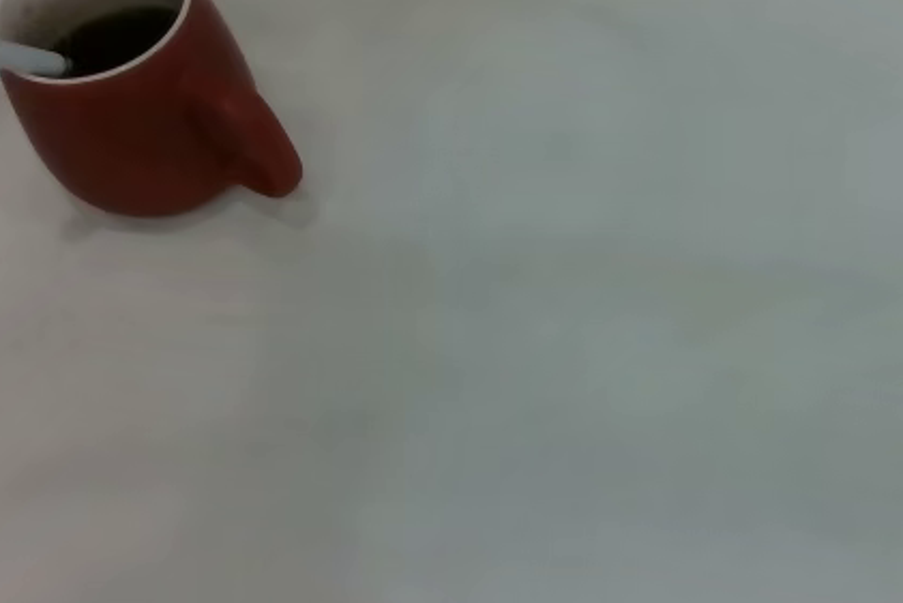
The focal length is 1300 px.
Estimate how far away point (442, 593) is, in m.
0.494
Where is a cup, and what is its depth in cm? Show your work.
Position in the image: (134, 129)
Endpoints: (52, 174), (223, 22)
Apparent span = √((223 − 52)² + (174 − 22)²) = 229 px
Physical span ≈ 10.0 cm
Depth = focal length × physical span ÷ apparent span = 1300 × 10.0 ÷ 229 = 56.8 cm
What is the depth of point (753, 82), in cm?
61.2
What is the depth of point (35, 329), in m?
0.553
